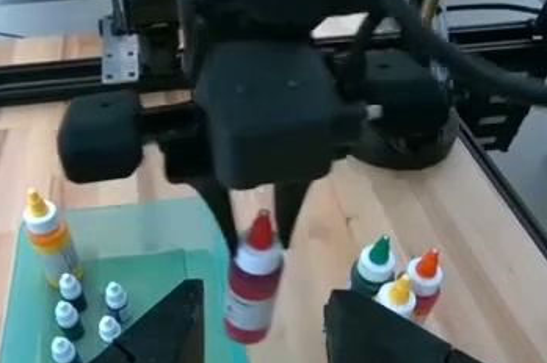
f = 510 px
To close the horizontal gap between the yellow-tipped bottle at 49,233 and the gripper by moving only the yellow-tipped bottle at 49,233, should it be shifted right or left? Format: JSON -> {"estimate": "right"}
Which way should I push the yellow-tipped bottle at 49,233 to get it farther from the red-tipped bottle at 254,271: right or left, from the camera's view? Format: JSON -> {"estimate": "left"}
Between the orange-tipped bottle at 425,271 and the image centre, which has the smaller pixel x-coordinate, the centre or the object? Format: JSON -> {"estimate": "the centre"}
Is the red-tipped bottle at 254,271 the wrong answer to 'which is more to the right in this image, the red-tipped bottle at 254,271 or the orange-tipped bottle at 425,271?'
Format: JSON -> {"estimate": "yes"}
